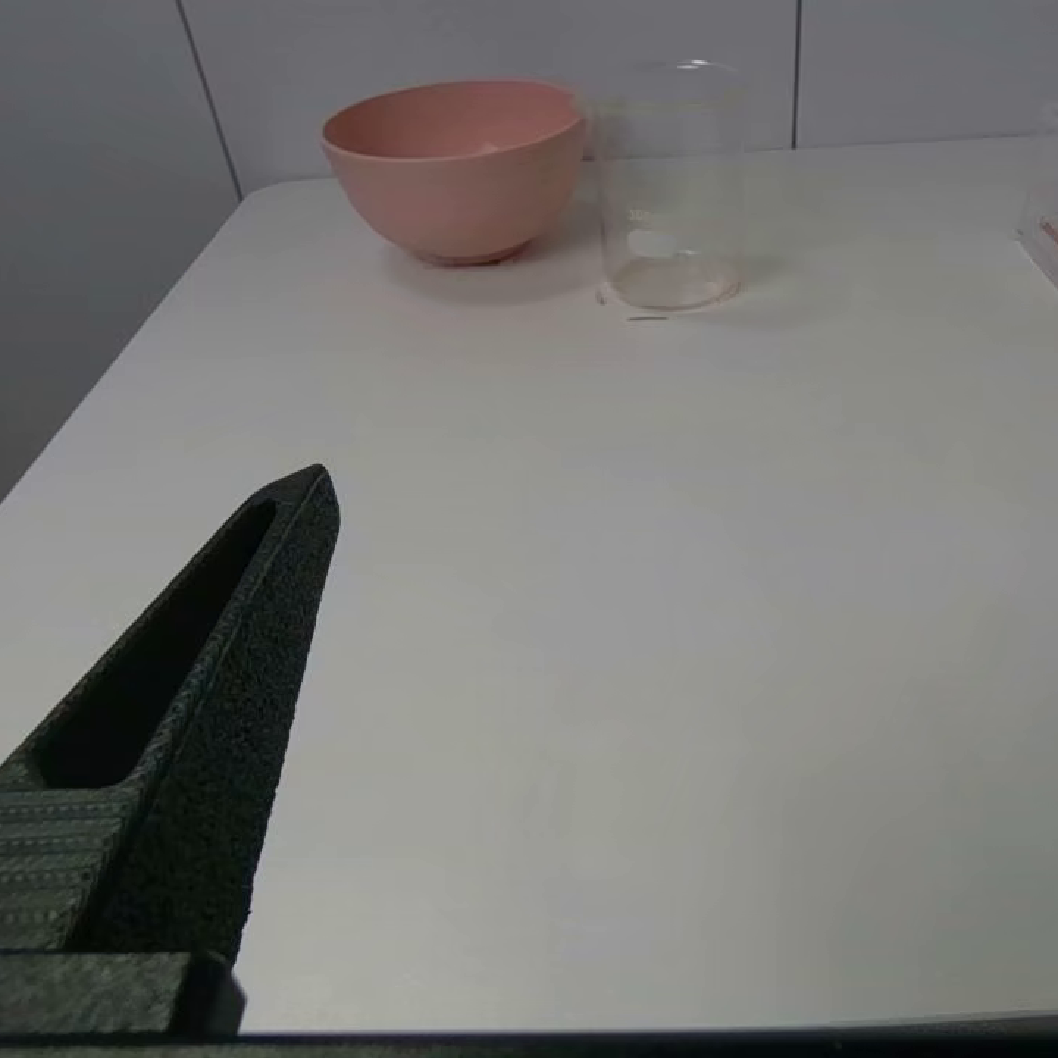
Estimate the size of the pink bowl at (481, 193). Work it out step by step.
Actual size ≈ 12.7 cm
Opposite edges: (338, 180), (578, 166)
Size in the image = √((578 − 338)² + (180 − 166)²) = 240 px
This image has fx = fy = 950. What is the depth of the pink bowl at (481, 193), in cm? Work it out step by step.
Distance = focal length × actual size / size in the image = 950 × 12.7 / 240 = 50.3 cm
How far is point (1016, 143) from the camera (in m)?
0.622
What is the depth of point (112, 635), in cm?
33.6
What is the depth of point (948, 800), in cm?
26.8
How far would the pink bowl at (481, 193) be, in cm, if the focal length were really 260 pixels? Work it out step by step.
Distance = focal length × actual size / size in the image = 260 × 12.7 / 240 = 13.8 cm
